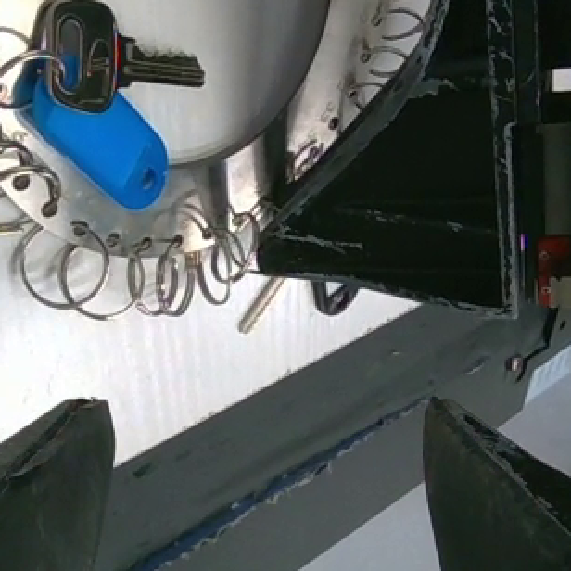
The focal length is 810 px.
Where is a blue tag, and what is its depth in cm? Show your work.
Location: (112, 141)
Opposite edges: (76, 165), (130, 104)
Size in the image = sqrt((130 - 76)^2 + (165 - 104)^2) = 81 px
True size: about 2.1 cm
Depth = focal length * true size / size in the image = 810 * 2.1 / 81 = 21.0 cm
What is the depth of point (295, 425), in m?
0.340
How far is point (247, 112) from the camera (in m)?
0.246
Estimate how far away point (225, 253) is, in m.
0.266
